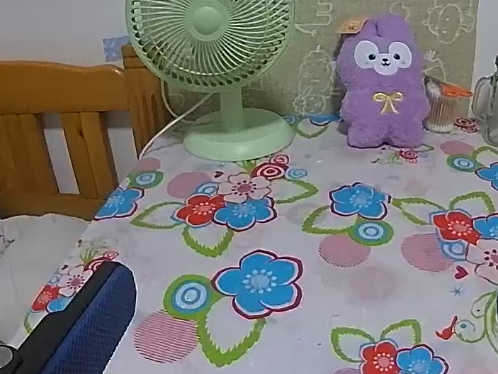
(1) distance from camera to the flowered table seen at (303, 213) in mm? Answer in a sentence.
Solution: The z-distance from the camera to the flowered table seen at (303, 213) is 502 millimetres.
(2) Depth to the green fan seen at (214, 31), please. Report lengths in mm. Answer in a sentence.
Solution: From the lens, the green fan seen at (214, 31) is about 506 millimetres away.
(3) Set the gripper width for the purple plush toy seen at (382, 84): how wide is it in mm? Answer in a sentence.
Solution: The real-world width of the purple plush toy seen at (382, 84) is close to 132 millimetres.
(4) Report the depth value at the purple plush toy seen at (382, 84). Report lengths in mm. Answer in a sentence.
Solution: From the lens, the purple plush toy seen at (382, 84) is about 649 millimetres away.
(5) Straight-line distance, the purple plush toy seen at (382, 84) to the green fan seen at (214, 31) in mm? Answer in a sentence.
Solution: The real-world distance between the purple plush toy seen at (382, 84) and the green fan seen at (214, 31) is approximately 269 millimetres.
